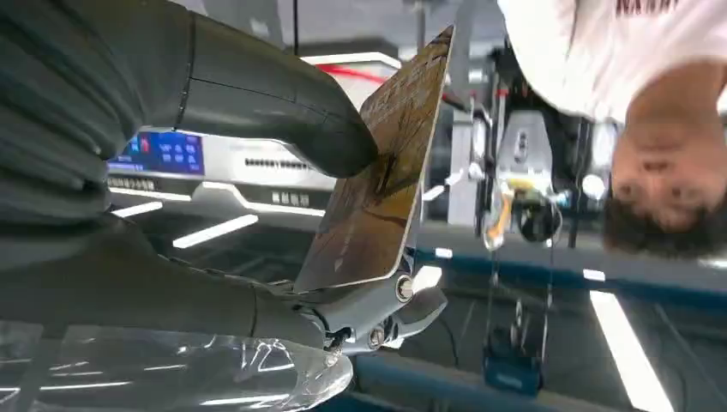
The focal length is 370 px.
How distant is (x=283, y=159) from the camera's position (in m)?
6.017

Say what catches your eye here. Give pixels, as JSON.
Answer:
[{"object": "card", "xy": [381, 171]}]

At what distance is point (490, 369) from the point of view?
6.195ft

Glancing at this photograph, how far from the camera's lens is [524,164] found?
5.418 feet

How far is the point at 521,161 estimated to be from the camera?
165.8 cm

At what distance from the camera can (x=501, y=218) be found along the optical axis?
1.771 meters

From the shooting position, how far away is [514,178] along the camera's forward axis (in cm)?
168.9

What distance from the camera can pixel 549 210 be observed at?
5.696ft

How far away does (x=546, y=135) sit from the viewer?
161.2 centimetres
